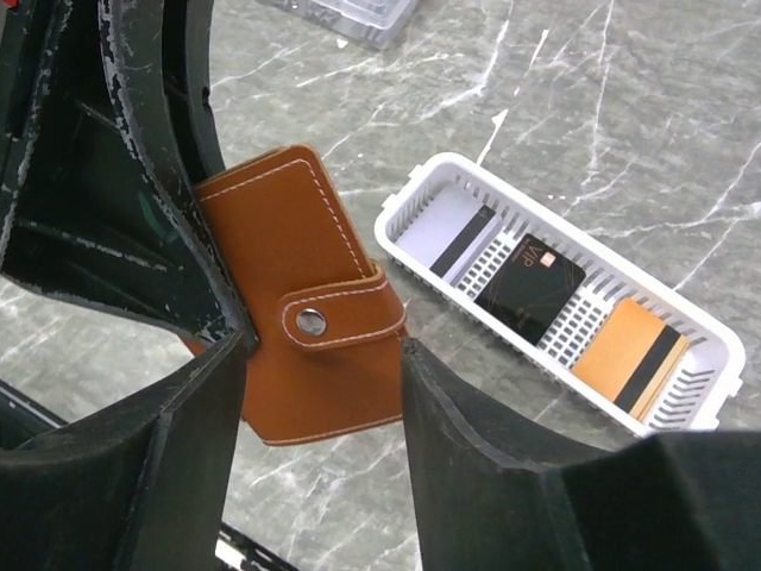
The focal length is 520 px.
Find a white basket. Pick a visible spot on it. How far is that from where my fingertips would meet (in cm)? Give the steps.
Where the fingertips would meet: pixel (318, 348), depth ~ 14.9 cm
White basket: pixel (702, 386), depth ~ 36.9 cm
Forward = object depth - fingertip depth = 36.9 - 14.9 = 22.0 cm
Right of the fingertips ~ 26.8 cm
Down from the fingertips ~ 5.6 cm
Straight-line distance = sqrt(forward**2 + right**2 + down**2) = sqrt(22.0**2 + 26.8**2 + 5.6**2) = 35.1 cm
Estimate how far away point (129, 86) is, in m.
0.117
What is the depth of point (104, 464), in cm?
6.2
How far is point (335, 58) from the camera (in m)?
0.519
